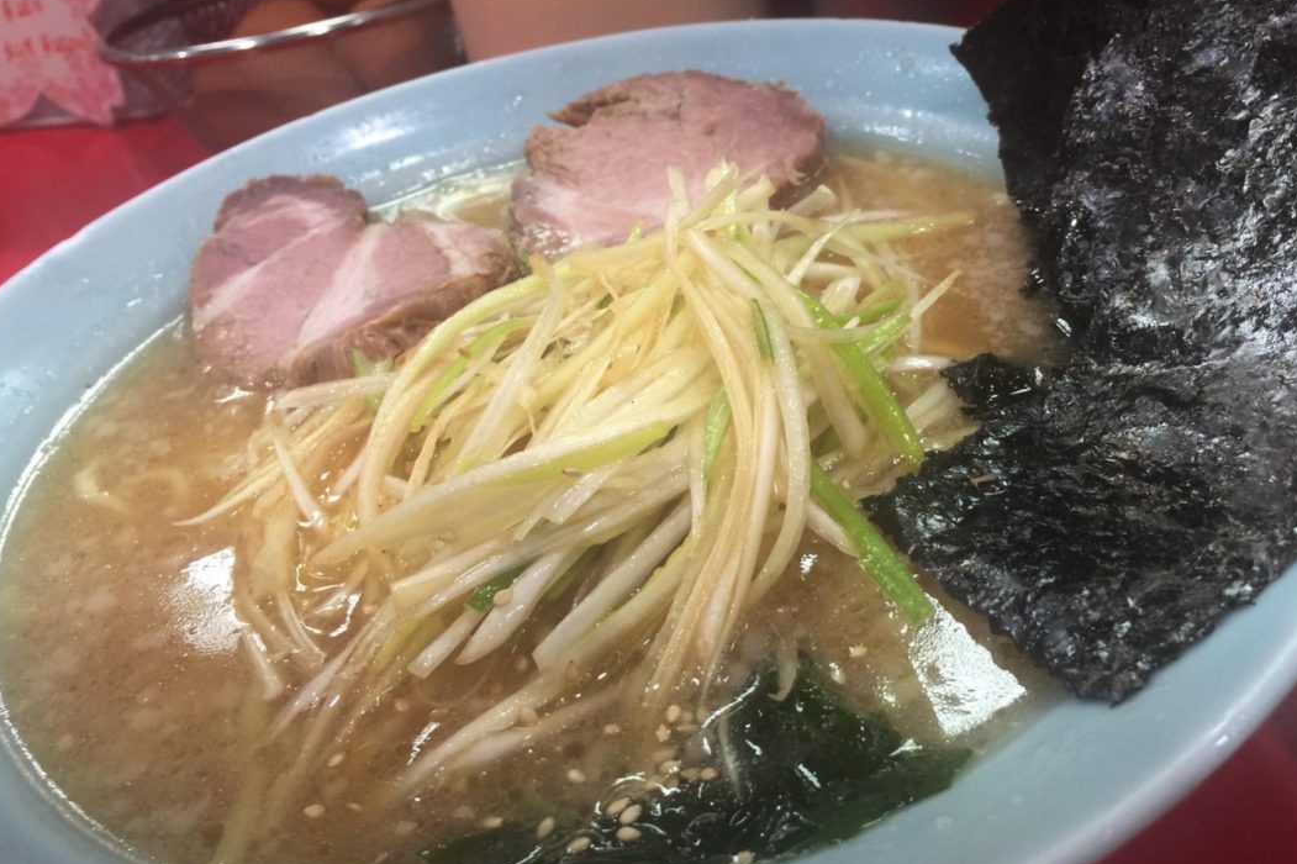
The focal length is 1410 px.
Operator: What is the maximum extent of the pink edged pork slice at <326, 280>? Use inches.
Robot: 2.5in
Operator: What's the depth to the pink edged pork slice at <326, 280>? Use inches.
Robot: 11.1in
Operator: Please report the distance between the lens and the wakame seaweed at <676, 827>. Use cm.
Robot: 18.3cm
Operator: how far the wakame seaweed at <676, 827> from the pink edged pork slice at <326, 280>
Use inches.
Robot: 5.8in
